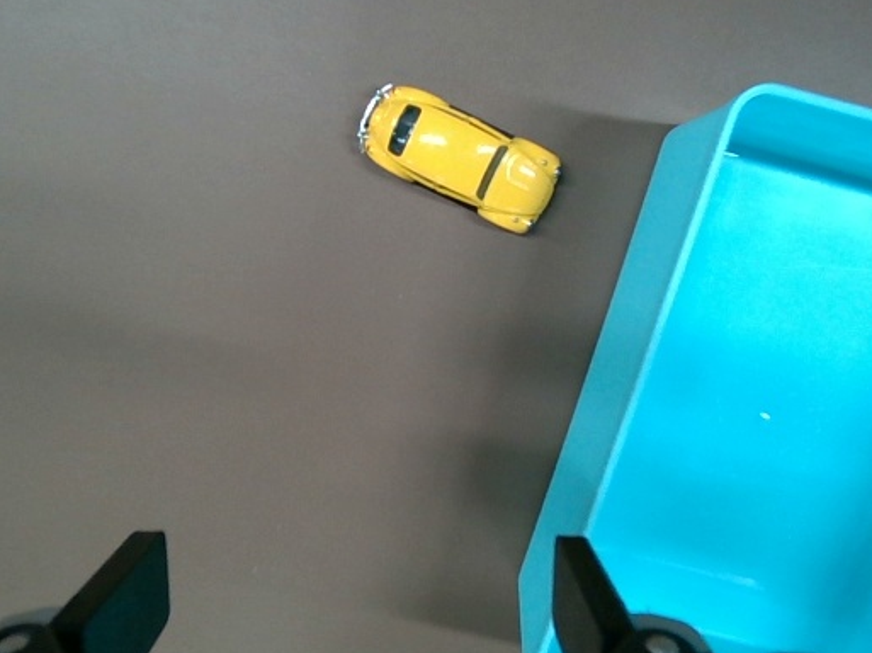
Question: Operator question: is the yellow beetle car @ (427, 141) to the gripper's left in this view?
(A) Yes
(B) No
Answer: B

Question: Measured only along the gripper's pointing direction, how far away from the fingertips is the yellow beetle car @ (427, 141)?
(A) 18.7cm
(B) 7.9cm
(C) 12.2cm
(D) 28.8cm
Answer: A

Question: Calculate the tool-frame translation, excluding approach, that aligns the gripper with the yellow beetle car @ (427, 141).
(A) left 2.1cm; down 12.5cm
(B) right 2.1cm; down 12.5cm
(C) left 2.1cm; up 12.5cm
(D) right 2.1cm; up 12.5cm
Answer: D

